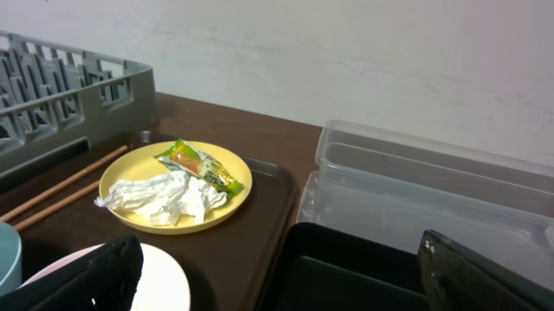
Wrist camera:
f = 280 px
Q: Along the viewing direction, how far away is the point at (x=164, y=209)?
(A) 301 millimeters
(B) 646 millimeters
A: (A) 301 millimeters
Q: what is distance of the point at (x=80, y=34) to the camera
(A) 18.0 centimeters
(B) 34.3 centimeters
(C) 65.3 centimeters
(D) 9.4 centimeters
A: (C) 65.3 centimeters
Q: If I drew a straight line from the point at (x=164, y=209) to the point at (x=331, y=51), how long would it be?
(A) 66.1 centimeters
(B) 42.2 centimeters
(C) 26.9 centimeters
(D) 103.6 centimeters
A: (B) 42.2 centimeters
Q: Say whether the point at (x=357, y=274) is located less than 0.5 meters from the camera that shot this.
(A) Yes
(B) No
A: (A) Yes
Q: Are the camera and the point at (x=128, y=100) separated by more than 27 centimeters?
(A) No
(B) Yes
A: (B) Yes
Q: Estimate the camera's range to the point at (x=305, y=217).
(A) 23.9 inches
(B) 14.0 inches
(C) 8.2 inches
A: (B) 14.0 inches
